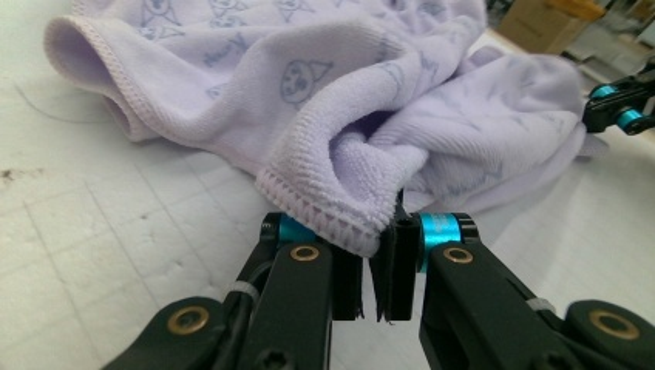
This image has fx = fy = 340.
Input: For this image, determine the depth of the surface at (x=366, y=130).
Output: ~0.120 meters
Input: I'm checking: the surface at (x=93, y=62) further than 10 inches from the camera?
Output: no
